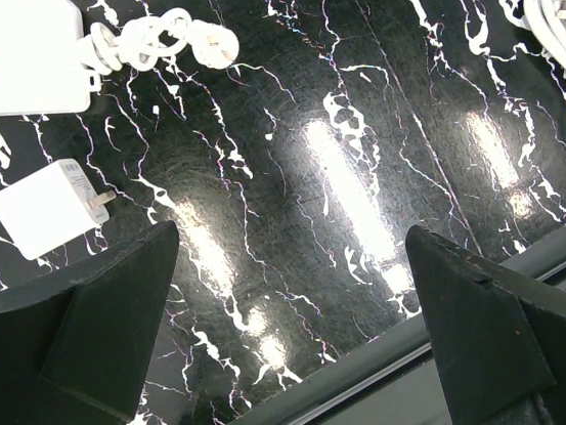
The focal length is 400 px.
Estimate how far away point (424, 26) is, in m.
0.321
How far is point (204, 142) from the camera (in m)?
0.315
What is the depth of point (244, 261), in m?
0.328
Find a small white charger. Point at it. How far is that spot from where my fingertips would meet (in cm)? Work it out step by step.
Where the fingertips would meet: at (293, 234), depth ≈ 14.9 cm
Small white charger: at (54, 205), depth ≈ 28.0 cm
Forward = object depth − fingertip depth = 28.0 − 14.9 = 13.1 cm
Right of the fingertips ≈ -17.1 cm
Down from the fingertips ≈ -0.3 cm
Total distance = √(forward² + right² + down²) = √(13.1² + (-17.1)² + (-0.3)²) = 21.5 cm
